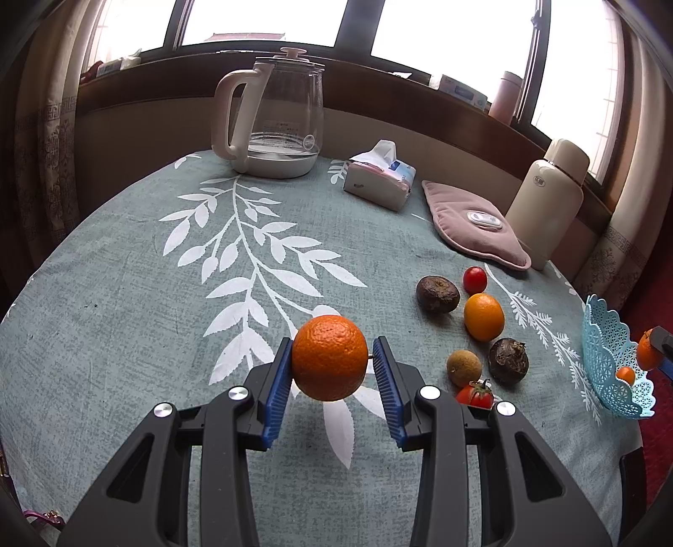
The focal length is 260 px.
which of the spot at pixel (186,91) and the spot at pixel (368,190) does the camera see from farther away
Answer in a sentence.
The spot at pixel (186,91) is more distant.

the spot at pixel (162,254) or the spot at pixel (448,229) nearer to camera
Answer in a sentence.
It's the spot at pixel (162,254).

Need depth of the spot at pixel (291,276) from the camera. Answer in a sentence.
The depth is 20.9 centimeters.

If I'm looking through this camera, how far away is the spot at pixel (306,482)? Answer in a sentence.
I'd say 9.7 centimeters.

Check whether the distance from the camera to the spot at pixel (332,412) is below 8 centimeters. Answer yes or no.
No

